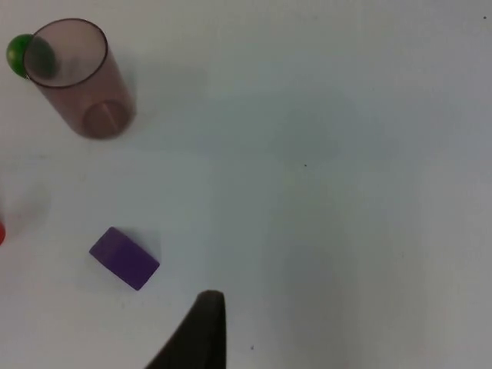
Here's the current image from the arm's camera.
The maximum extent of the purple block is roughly 56 mm.
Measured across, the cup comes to 63 mm.
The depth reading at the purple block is 377 mm.
